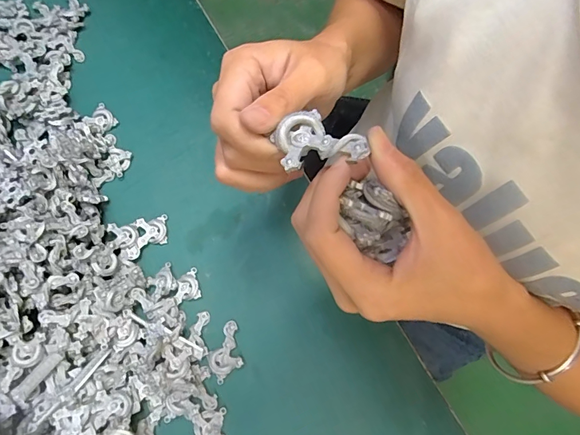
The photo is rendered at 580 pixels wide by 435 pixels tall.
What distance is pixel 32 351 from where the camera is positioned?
0.325 m

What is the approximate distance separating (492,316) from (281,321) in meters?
0.206

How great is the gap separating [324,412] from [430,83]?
0.916 feet

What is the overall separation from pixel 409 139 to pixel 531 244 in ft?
0.308

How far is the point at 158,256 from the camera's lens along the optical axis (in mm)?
387

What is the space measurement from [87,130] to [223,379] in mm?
274

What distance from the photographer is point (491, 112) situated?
218 millimetres

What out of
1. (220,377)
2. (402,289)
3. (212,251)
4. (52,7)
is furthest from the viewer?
(52,7)

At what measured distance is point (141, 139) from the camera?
42.6 cm

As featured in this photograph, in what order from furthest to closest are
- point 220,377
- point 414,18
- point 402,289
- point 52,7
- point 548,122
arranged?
point 52,7 > point 220,377 > point 414,18 > point 548,122 > point 402,289

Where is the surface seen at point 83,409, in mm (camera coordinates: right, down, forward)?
(-167, 156, 326)

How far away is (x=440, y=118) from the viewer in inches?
9.30

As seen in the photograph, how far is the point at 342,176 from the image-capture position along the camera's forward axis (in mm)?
176

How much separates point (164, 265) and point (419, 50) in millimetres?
285

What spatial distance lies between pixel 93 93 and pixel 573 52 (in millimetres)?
429

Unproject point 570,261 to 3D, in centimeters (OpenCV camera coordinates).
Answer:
(14.8, 2.3, 21.2)

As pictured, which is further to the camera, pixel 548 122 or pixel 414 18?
pixel 414 18

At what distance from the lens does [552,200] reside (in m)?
0.210

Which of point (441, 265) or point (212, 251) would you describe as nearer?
point (441, 265)

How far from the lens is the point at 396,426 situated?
346mm

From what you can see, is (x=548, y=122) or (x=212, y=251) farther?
(x=212, y=251)

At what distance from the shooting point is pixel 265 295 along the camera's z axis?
37.4cm

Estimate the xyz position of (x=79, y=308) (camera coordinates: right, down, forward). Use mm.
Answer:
(-177, 76, 337)
